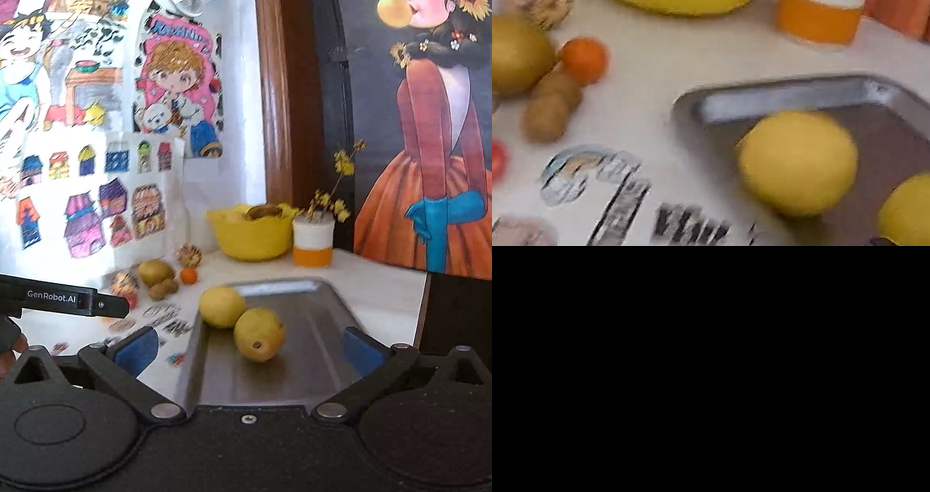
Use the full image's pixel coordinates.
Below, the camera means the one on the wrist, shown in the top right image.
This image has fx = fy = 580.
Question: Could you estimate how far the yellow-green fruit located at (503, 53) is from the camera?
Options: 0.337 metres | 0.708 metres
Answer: 0.337 metres

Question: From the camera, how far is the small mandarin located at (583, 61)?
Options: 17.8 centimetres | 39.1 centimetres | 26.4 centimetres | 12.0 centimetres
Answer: 39.1 centimetres

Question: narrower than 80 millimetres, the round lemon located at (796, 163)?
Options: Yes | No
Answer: Yes

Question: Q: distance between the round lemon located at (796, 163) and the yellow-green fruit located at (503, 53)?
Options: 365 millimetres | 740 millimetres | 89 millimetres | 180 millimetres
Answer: 180 millimetres

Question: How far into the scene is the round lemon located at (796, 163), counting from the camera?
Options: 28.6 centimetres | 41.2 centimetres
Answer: 28.6 centimetres

